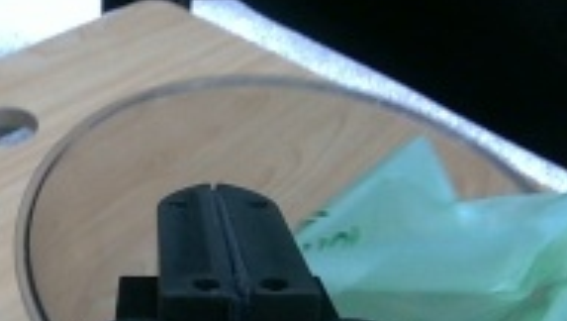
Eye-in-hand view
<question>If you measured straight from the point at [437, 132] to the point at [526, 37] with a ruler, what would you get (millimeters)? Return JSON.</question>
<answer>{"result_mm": 1142}</answer>
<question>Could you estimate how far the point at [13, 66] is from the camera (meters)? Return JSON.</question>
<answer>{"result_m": 0.518}</answer>
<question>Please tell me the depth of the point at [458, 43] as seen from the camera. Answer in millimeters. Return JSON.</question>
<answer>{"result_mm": 1385}</answer>
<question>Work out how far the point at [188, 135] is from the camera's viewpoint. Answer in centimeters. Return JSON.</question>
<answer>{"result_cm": 24.9}</answer>
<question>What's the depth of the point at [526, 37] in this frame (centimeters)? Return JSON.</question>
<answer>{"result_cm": 130.4}</answer>
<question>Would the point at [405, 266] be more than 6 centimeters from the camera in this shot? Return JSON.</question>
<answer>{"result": true}</answer>
